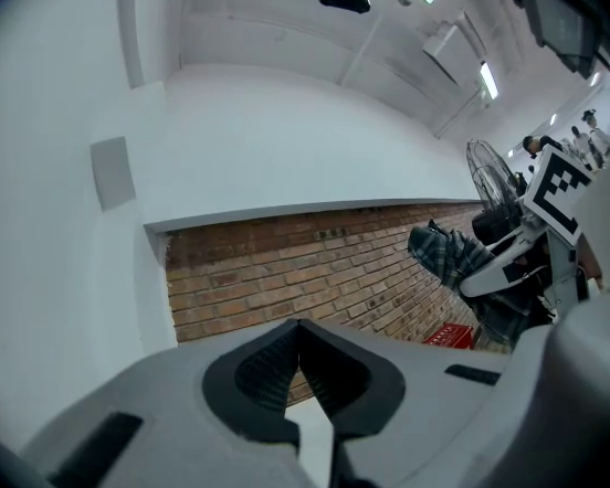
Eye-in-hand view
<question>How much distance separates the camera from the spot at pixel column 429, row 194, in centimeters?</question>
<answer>123.1</answer>
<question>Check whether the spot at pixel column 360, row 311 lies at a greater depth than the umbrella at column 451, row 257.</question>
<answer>yes</answer>
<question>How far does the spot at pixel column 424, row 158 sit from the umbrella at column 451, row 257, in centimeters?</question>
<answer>210.2</answer>
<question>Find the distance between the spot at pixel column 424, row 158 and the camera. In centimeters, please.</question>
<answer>157.9</answer>
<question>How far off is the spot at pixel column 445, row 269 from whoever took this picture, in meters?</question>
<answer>0.187</answer>
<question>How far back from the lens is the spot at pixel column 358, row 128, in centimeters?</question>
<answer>119.2</answer>
